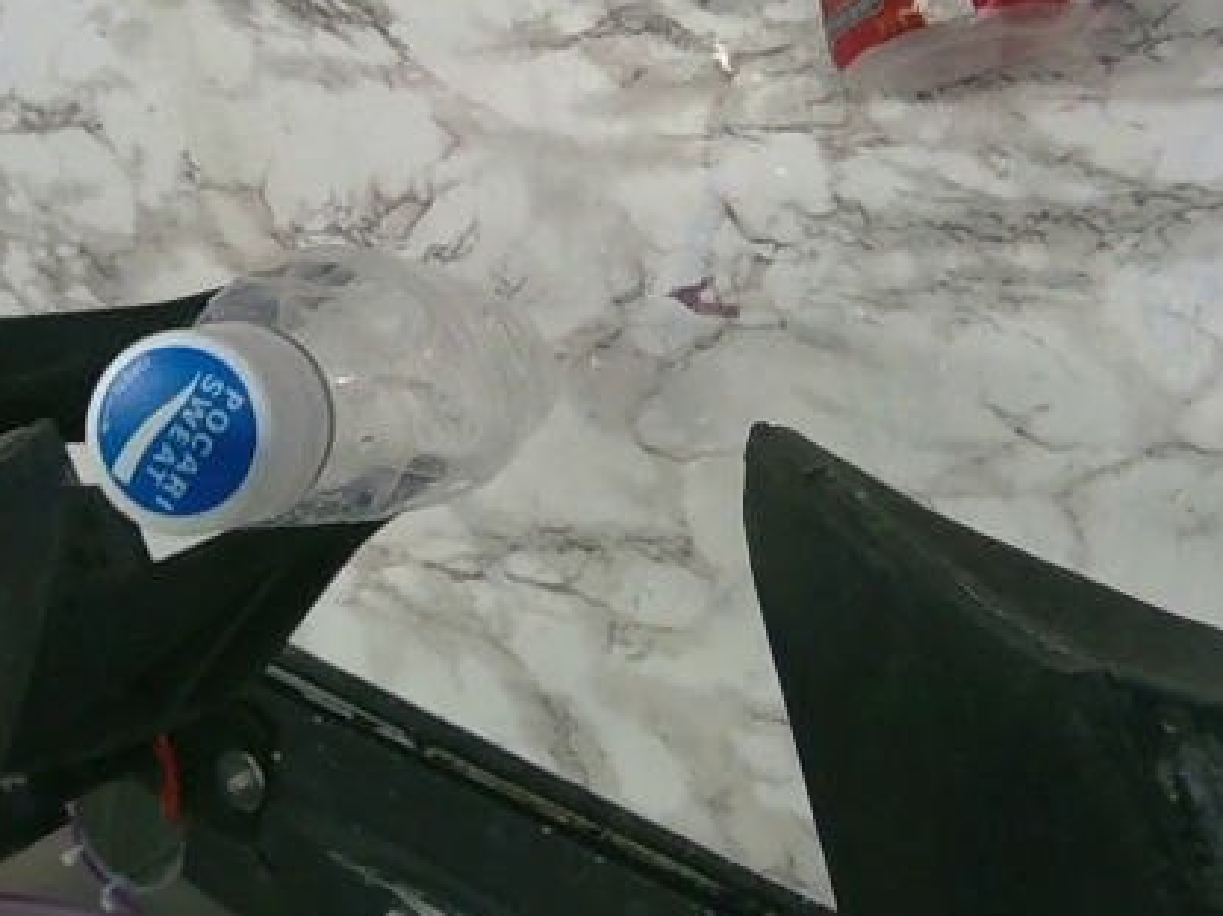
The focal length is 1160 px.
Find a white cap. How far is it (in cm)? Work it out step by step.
Pixel: (210, 419)
Endpoints: (94, 451), (331, 404)
Apparent size = √((331 - 94)² + (451 - 404)²) = 242 px
Actual size ≈ 3.5 cm
Depth = focal length × actual size / apparent size = 1160 × 3.5 / 242 = 16.8 cm
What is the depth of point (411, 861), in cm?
52.6
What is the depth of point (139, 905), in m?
0.628
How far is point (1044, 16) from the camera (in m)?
0.318
